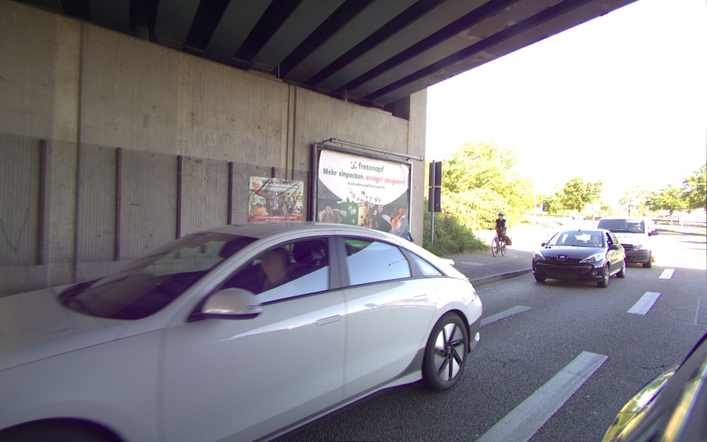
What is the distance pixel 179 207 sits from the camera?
7369 millimetres

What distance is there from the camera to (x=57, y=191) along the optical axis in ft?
20.3

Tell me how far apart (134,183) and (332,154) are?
15.6 feet

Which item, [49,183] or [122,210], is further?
[122,210]

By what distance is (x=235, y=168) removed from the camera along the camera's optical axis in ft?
26.7

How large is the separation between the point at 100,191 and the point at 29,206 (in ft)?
3.24

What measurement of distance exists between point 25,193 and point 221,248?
562 centimetres

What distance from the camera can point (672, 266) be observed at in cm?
1293

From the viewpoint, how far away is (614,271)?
373 inches

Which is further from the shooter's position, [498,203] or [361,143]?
[498,203]

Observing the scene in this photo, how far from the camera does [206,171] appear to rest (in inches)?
305

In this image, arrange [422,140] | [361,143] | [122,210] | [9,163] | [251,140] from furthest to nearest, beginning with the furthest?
[422,140], [361,143], [251,140], [122,210], [9,163]

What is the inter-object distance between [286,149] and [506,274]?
6.84 m

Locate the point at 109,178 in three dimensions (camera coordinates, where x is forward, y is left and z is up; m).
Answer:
(6.63, 4.34, 0.67)

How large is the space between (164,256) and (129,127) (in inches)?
210

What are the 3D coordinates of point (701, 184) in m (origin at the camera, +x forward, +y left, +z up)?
(44.61, -43.07, 3.75)

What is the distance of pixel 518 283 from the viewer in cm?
925

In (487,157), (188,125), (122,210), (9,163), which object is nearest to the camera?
(9,163)

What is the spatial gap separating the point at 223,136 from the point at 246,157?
26.3 inches

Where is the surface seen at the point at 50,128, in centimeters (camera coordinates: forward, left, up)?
(610, 497, 142)

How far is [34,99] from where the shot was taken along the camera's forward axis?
5968 millimetres

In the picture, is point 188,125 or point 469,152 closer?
point 188,125

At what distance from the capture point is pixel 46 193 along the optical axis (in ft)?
19.9
